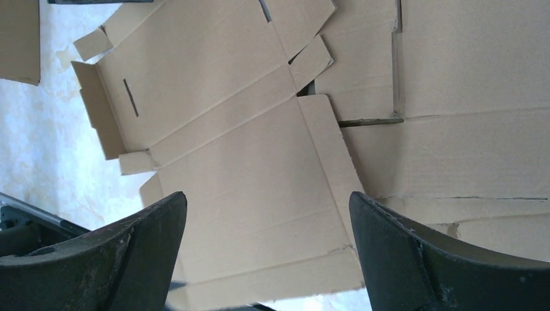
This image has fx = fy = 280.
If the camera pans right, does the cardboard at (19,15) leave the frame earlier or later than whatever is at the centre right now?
earlier
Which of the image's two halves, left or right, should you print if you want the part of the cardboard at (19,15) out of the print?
right
